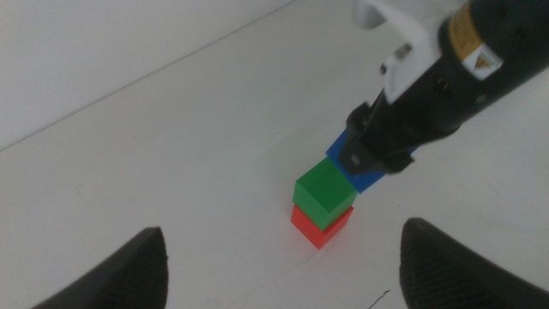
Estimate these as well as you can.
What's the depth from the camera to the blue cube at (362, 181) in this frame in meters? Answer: I'd estimate 0.334 m.
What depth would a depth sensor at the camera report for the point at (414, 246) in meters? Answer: Somewhere near 0.106 m.
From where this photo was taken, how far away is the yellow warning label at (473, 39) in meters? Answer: Approximately 0.199 m.
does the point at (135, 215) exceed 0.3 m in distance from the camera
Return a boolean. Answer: true
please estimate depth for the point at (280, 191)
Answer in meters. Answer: 0.527 m from the camera.
